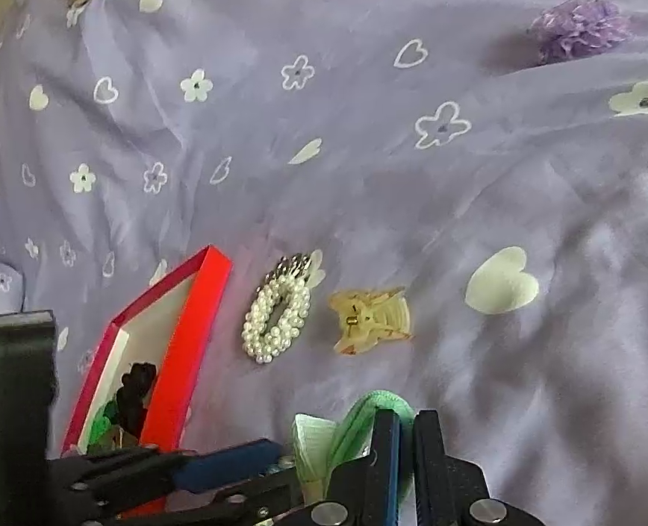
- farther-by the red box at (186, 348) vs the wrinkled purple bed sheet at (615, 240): 15.4 cm
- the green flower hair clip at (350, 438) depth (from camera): 12.6 cm
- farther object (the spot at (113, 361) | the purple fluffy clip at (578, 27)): the spot at (113, 361)
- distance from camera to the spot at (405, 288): 24.0 cm
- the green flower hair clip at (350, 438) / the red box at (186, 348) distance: 22.9 cm
